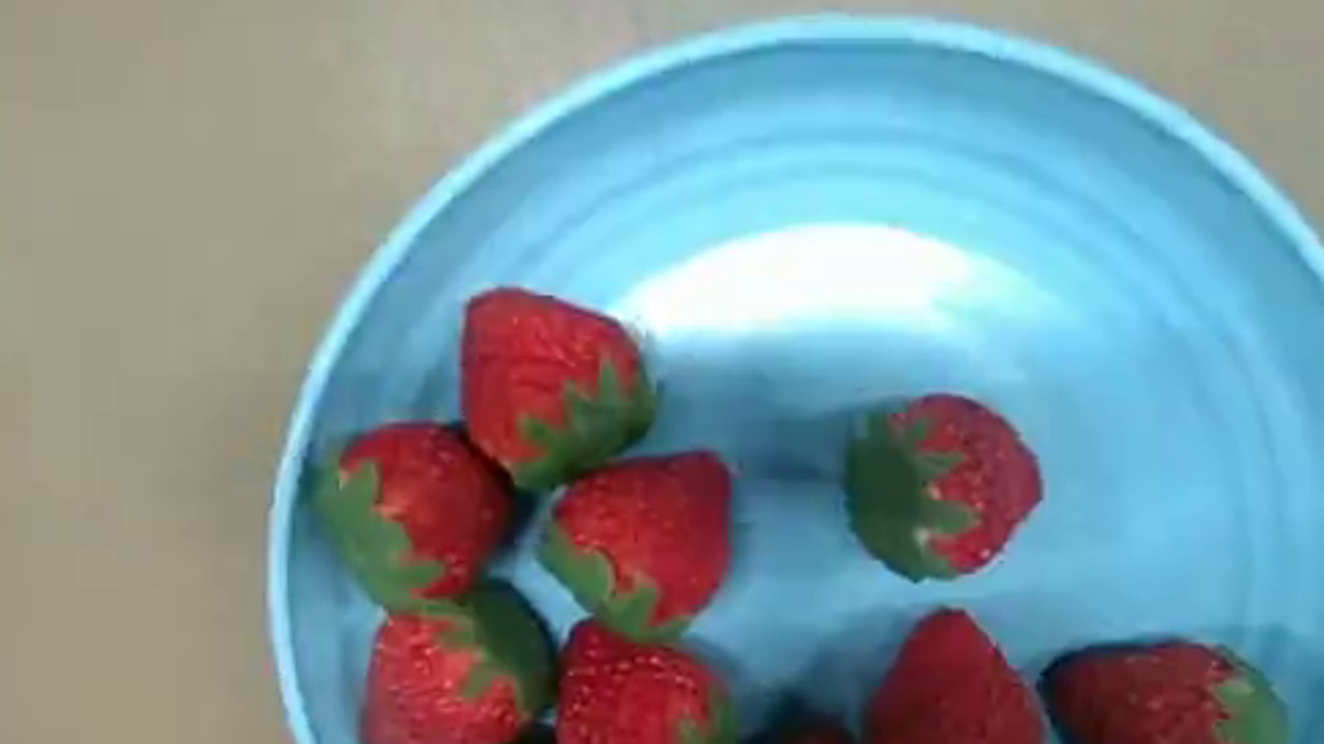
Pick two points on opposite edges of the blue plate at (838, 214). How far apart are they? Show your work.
Physical size: about 12.4 cm
Edge pixels: (808, 19), (858, 712)
Apparent size = sqrt((858 - 808)^2 + (712 - 19)^2) = 695 px
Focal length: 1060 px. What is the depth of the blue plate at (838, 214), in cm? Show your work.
Depth = focal length * physical size / apparent size = 1060 * 12.4 / 695 = 18.9 cm
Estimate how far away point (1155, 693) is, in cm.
18.3
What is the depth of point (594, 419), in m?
0.171
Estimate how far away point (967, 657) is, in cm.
18.7
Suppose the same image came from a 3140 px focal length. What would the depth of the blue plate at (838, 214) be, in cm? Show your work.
Depth = focal length * physical size / apparent size = 3140 * 12.4 / 695 = 56.0 cm
